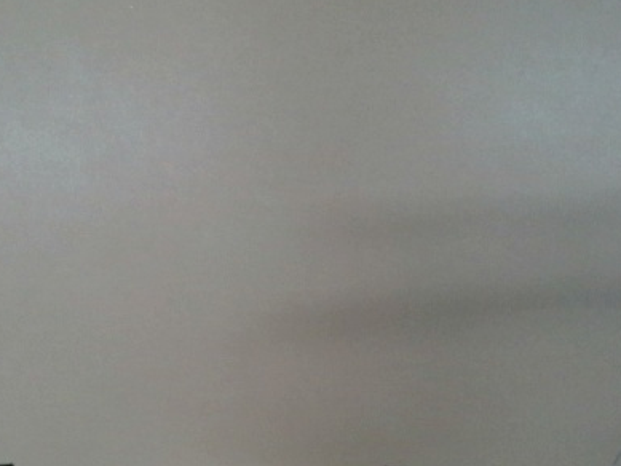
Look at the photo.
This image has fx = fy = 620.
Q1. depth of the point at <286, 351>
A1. 24.7 inches

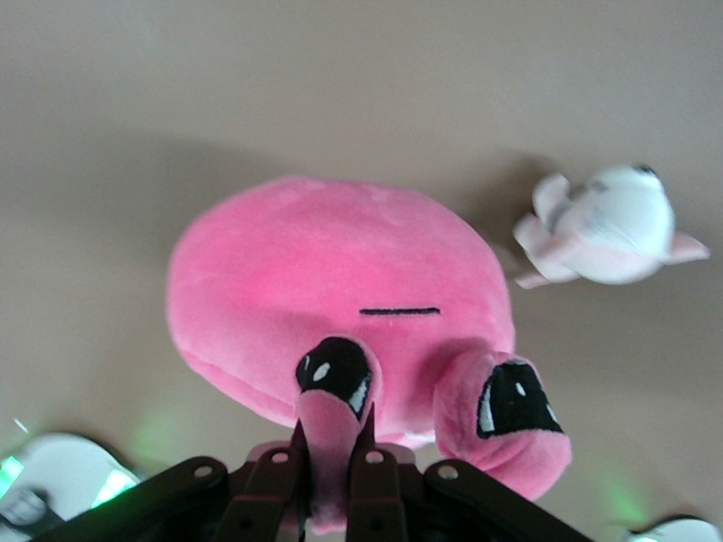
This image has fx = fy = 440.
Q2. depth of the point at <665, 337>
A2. 24.2 inches

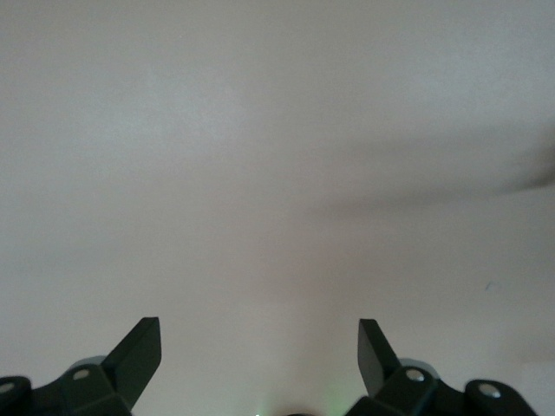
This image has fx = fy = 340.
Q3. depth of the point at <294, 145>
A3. 21.7 inches

